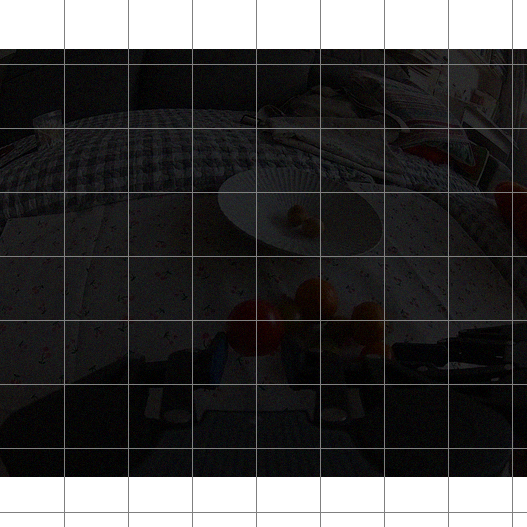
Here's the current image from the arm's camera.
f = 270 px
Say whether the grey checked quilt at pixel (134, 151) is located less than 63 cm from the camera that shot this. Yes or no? yes
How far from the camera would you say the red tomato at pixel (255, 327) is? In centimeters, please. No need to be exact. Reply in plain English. As far as I can tell, the red tomato at pixel (255, 327) is 14 cm from the camera.
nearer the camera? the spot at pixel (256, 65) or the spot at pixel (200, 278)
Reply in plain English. Looking at the spot at pixel (256, 65) and the spot at pixel (200, 278), what sits nearer the lens is the spot at pixel (200, 278).
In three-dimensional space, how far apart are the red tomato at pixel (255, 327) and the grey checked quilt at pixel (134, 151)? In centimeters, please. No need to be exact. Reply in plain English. In the real scene, the red tomato at pixel (255, 327) and the grey checked quilt at pixel (134, 151) are separated by 37 cm, point to point.
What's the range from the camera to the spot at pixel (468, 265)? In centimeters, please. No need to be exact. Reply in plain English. From the viewpoint of this photo, the spot at pixel (468, 265) is 35 cm away.
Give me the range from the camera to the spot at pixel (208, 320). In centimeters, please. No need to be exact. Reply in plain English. The spot at pixel (208, 320) lies at roughly 23 cm from the camera.
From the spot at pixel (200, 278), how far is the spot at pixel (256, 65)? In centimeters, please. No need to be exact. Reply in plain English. A string stretched from the spot at pixel (200, 278) to the spot at pixel (256, 65) would measure 81 cm.
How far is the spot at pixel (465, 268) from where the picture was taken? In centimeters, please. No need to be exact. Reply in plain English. The scene depth at the spot at pixel (465, 268) is 34 cm.
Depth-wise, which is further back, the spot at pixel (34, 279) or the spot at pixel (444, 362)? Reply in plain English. Checking the spot at pixel (34, 279) against the spot at pixel (444, 362), the farther from the camera turns out to be the spot at pixel (34, 279).
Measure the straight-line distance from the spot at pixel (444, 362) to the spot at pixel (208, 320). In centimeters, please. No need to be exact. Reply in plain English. The distance from the spot at pixel (444, 362) to the spot at pixel (208, 320) is 21 cm.
